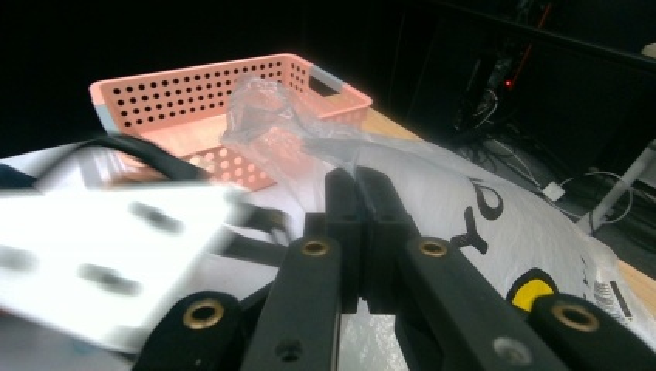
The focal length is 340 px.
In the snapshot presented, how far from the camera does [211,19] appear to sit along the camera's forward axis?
1.058 meters

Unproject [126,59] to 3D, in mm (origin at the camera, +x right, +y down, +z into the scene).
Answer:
(-579, -362, 960)

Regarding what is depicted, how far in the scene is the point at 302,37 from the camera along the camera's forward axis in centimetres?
130.3

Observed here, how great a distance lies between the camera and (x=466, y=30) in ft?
4.217

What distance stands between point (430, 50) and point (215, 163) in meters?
1.160

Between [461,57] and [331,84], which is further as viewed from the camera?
[461,57]

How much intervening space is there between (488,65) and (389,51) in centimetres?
58.7

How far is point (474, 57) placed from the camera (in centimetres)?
137.8

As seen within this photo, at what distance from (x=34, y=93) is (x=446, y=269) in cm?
115.3

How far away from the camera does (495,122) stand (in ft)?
6.047

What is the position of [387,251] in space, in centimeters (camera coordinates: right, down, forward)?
(1.4, 1.6, 7.9)

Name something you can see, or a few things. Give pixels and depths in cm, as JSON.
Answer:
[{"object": "basket", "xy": [194, 85], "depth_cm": 48.2}]

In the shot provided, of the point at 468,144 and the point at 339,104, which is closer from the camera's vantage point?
the point at 339,104

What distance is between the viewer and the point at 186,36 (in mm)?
1035

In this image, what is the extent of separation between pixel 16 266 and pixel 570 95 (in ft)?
6.205

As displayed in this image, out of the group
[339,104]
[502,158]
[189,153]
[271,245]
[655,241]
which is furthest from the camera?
[502,158]

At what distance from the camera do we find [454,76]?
4.569ft

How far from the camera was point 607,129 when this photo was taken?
135.9 centimetres
